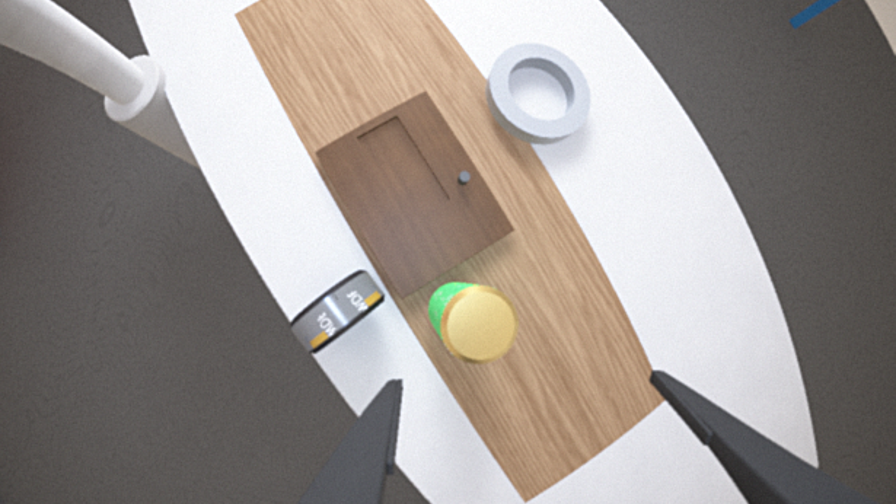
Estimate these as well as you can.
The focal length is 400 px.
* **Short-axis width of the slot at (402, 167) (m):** 0.05 m
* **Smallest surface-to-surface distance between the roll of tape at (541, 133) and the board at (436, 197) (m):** 0.05 m
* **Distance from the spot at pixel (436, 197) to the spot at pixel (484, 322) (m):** 0.16 m
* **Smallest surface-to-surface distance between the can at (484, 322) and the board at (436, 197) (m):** 0.01 m
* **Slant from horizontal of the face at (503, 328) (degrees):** 0°
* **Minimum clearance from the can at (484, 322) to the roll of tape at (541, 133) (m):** 0.16 m
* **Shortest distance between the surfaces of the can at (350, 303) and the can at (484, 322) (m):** 0.04 m
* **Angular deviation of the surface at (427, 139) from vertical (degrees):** 90°
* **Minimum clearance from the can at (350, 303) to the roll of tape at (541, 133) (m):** 0.20 m
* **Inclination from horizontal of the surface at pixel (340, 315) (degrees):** 10°
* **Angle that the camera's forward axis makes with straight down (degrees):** 7°
